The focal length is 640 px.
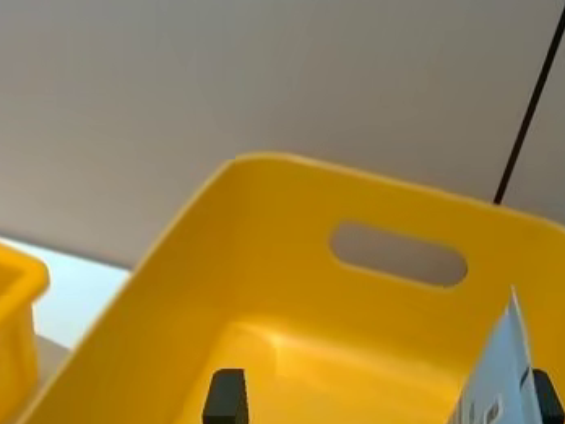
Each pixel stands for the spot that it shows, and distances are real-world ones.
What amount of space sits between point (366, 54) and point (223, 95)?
0.08 metres

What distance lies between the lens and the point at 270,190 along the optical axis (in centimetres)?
35.5

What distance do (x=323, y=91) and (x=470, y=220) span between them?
105 mm

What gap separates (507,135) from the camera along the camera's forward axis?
1.094ft

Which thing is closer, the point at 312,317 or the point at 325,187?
the point at 325,187

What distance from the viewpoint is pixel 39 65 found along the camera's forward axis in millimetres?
381

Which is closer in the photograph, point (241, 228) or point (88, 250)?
point (241, 228)

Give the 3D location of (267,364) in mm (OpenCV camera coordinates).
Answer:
(-9, 93, 383)

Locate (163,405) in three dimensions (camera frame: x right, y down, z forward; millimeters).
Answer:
(-57, 93, 307)

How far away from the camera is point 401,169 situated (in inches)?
14.08

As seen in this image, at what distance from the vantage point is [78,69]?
0.38 meters

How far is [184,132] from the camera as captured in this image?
1.246 feet

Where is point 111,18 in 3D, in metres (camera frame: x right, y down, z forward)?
(-0.090, -0.102, 0.356)

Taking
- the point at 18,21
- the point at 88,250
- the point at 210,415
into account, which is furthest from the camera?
the point at 88,250

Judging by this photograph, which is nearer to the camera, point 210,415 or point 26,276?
point 210,415

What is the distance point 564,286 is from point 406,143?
11.6cm

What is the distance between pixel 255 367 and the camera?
0.38m

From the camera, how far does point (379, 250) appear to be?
0.39m

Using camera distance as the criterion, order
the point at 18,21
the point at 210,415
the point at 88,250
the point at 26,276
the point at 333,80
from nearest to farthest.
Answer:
1. the point at 210,415
2. the point at 26,276
3. the point at 333,80
4. the point at 18,21
5. the point at 88,250

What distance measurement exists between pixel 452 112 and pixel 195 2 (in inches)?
5.68

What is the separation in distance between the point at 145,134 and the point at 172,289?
0.413 ft

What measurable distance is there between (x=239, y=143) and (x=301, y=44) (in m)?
0.07

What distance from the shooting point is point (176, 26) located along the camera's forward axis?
0.35 m
